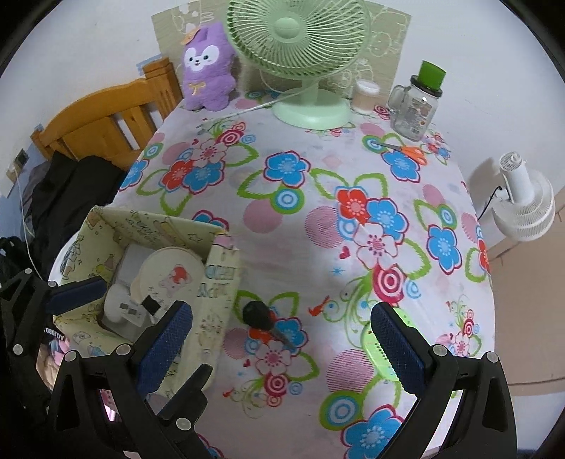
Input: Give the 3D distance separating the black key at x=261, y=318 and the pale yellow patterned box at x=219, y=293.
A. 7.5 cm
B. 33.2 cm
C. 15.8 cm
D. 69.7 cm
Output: A
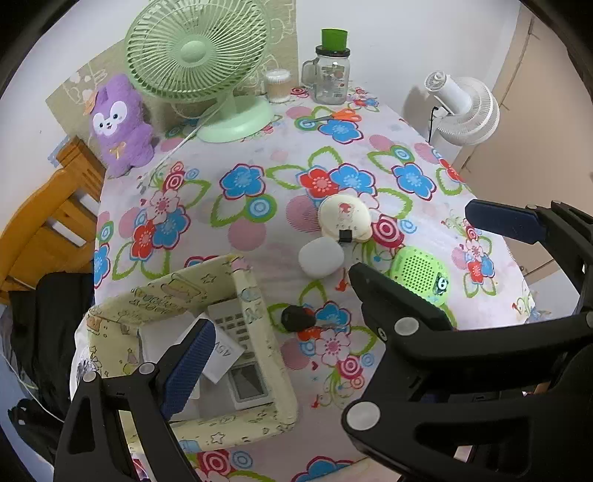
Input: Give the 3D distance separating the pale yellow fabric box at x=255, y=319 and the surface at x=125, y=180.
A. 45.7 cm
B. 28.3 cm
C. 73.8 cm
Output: A
